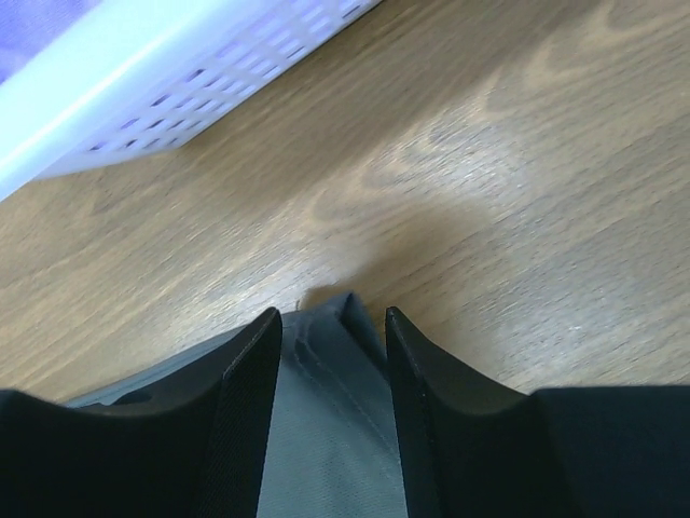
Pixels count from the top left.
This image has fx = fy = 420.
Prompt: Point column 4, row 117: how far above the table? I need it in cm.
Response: 10.5 cm

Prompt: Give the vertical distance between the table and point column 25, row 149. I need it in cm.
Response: 10.5 cm

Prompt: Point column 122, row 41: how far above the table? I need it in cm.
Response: 10.5 cm

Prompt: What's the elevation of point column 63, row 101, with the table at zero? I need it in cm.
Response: 10.5 cm

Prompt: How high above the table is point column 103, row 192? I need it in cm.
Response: 0.0 cm

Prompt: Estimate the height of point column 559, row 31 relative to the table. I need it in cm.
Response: 0.0 cm

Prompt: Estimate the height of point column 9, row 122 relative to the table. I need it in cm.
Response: 10.5 cm

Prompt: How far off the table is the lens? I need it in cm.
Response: 15.7 cm

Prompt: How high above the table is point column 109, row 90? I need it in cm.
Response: 10.4 cm

